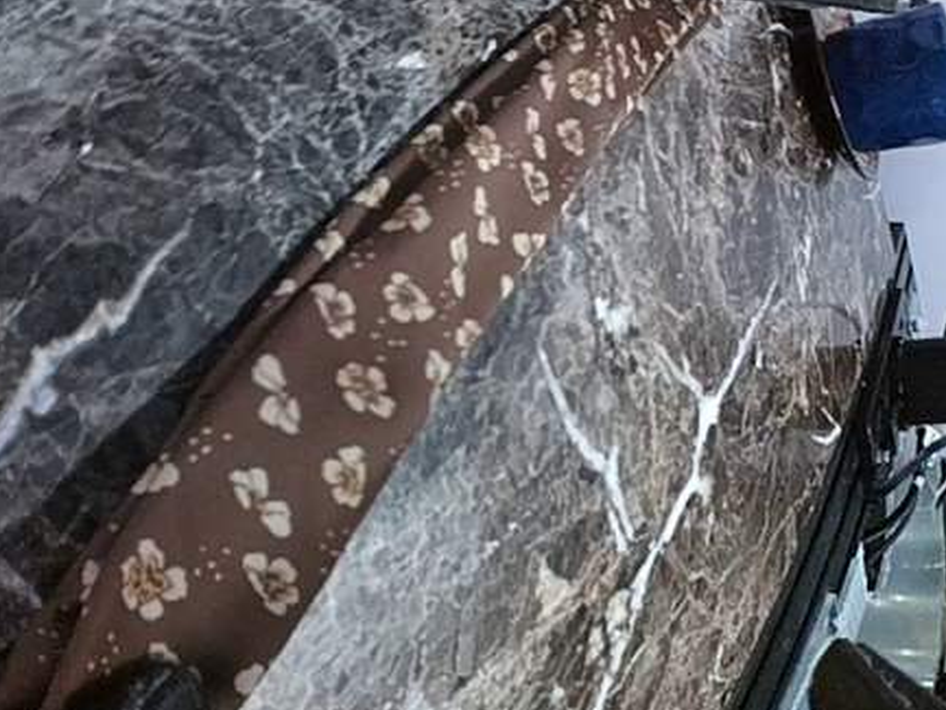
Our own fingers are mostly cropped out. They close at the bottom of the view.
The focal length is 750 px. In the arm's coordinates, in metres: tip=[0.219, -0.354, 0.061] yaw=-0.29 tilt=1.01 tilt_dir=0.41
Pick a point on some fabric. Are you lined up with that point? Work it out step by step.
Fabric: pixel (223, 540)
Where the gripper would land, going straight down: (295, 638)
Gap right in the picture: about -0.019 m
Gap up in the picture: about 0.021 m
Picture right, in the arm's axes = (cos(yaw), sin(yaw)) = (cos(-0.29), sin(-0.29)) = (0.958, -0.286)
Picture up, in the arm's axes = (-sin(yaw), cos(yaw)) = (0.286, 0.958)
Move = gap right * picture right + gap up * picture up = -0.019 * (0.958, -0.286) + 0.021 * (0.286, 0.958) = (-0.012, 0.026) m
New position = tip + move = (0.219, -0.354) + (-0.012, 0.026) = (0.207, -0.328) m
Length of the move = sqrt((-0.012)^2 + 0.026^2) = 0.029 m
Lined up (within 0.02 m)? 0.029 >= 0.02, so no
